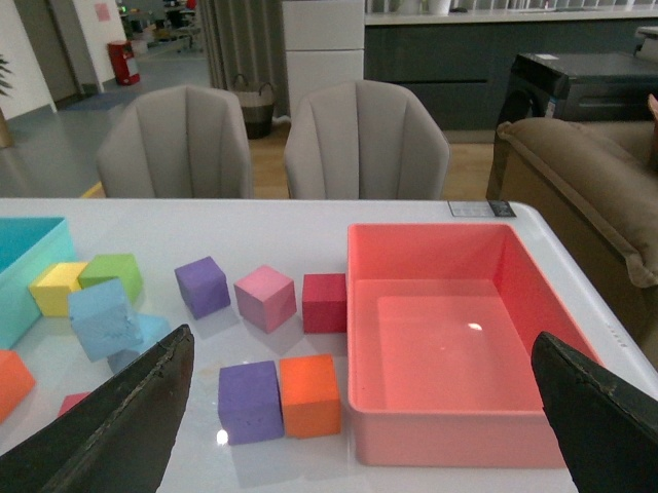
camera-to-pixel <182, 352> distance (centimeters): 9.1
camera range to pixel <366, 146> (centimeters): 111.2
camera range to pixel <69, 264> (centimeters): 63.5
